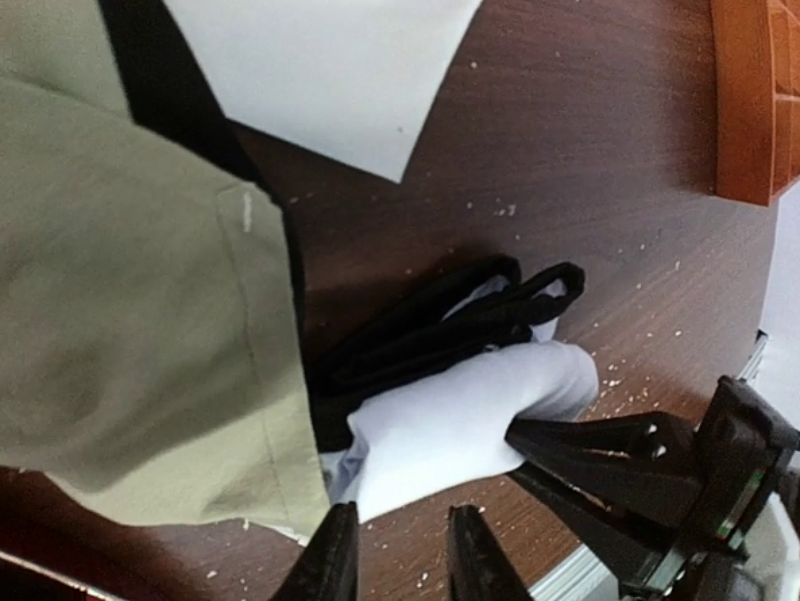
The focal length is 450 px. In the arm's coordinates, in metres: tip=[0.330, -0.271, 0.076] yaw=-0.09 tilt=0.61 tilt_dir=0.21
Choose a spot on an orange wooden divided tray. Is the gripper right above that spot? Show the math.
Orange wooden divided tray: pixel (758, 176)
Going straight down, the gripper lands at: (330, 441)
Offset right in the picture ~ 0.346 m
Offset up in the picture ~ 0.085 m
Picture right, in the arm's axes = (cos(yaw), sin(yaw)) = (cos(-0.09), sin(-0.09)) = (0.996, -0.090)
Picture up, in the arm's axes = (-sin(yaw), cos(yaw)) = (0.090, 0.996)
Move = offset right * picture right + offset up * picture up = 0.346 * (0.996, -0.090) + 0.085 * (0.090, 0.996) = (0.352, 0.054) m
New position = tip + move = (0.330, -0.271) + (0.352, 0.054) = (0.682, -0.217) m
Distance to move = sqrt(0.352**2 + 0.054**2) = 0.356 m
Lined up (within 0.02 m)? 0.356 >= 0.02, so no
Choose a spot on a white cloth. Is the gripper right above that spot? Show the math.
White cloth: pixel (429, 435)
Going straight down, the gripper lands at: (330, 441)
Offset right in the picture ~ 0.028 m
Offset up in the picture ~ -0.002 m
Picture right, in the arm's axes = (cos(yaw), sin(yaw)) = (cos(-0.09), sin(-0.09)) = (0.996, -0.090)
Picture up, in the arm's axes = (-sin(yaw), cos(yaw)) = (0.090, 0.996)
Move = offset right * picture right + offset up * picture up = 0.028 * (0.996, -0.090) + (-0.002) * (0.090, 0.996) = (0.028, -0.005) m
New position = tip + move = (0.330, -0.271) + (0.028, -0.005) = (0.358, -0.276) m
Distance to move = sqrt(0.028**2 + (-0.005)**2) = 0.028 m
Lined up (within 0.02 m)? 0.028 >= 0.02, so no
